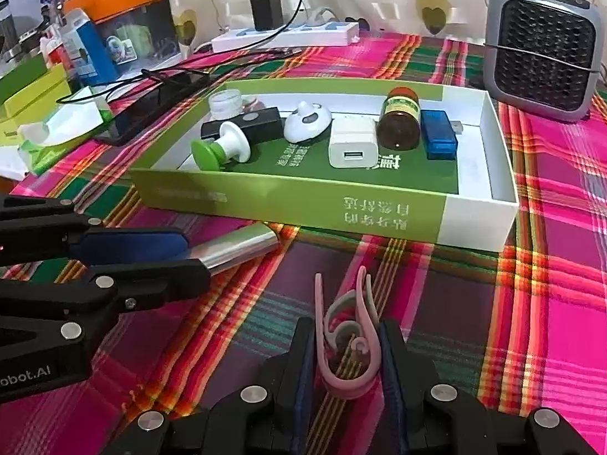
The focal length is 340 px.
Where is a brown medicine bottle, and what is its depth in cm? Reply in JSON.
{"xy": [399, 117], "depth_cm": 22.1}
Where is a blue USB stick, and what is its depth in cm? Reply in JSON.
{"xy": [439, 137], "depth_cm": 22.5}
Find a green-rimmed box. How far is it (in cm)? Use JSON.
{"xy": [477, 217], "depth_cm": 15.9}
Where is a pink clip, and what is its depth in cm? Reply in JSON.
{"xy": [362, 330], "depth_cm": 11.5}
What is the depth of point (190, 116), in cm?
24.9
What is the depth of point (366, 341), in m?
0.110
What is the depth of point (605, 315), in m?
0.140
